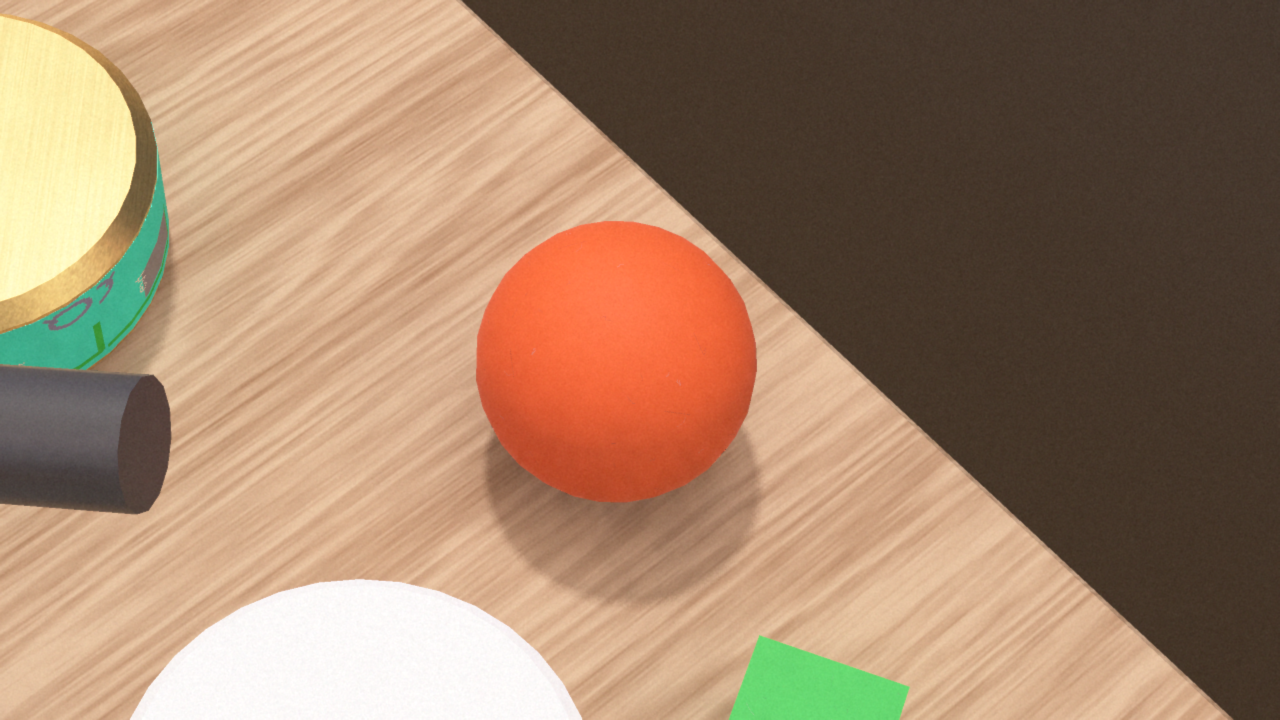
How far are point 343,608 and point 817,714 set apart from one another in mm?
153

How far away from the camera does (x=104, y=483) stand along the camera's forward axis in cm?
38.4

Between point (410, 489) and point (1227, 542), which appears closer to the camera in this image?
point (410, 489)

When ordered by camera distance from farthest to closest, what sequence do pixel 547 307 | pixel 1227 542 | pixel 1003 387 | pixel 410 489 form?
pixel 1003 387 > pixel 1227 542 > pixel 410 489 > pixel 547 307

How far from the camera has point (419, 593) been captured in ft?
1.113

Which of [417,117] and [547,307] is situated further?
[417,117]

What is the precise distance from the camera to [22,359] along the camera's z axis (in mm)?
511

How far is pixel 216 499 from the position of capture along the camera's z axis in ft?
1.702

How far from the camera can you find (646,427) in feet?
1.590

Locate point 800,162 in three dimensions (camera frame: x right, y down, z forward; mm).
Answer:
(49, -60, 772)

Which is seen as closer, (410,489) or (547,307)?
(547,307)

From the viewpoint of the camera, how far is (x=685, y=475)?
0.499 metres

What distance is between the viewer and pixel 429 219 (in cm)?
56.0

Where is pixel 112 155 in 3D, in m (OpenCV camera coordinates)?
(-0.109, -0.042, 0.521)

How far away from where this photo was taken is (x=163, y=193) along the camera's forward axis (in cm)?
53.8

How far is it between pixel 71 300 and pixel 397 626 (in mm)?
194

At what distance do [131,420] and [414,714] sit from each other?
8.3 centimetres

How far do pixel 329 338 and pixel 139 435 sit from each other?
15.3cm

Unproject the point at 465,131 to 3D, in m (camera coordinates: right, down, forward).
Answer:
(-0.040, -0.052, 0.574)

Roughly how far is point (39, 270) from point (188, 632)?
7.8cm

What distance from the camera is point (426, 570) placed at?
20.20 inches

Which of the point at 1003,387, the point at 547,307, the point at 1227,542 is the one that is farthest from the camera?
the point at 1003,387

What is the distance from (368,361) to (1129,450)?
0.883ft
